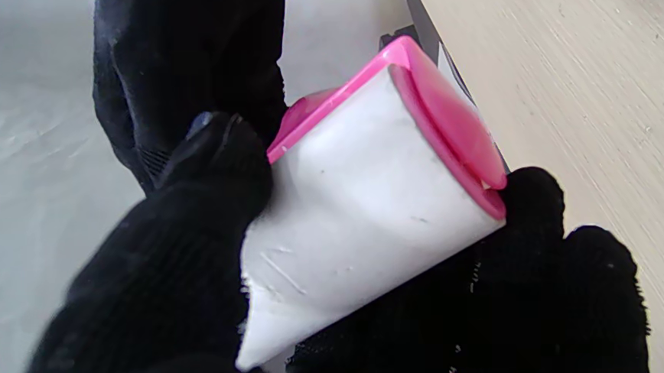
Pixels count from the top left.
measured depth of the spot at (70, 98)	0.78 m
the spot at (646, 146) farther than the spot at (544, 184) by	0.15 m
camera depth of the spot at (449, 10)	0.54 m
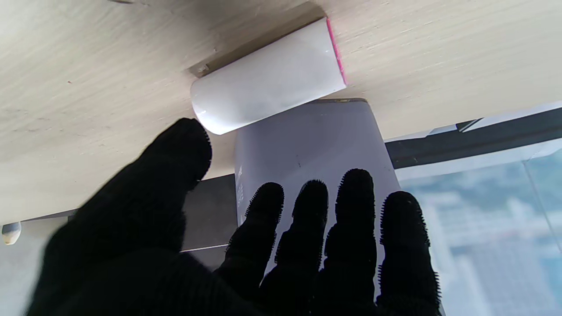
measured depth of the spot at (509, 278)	0.44 m
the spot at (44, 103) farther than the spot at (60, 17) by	0.06 m
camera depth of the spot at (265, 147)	0.23 m
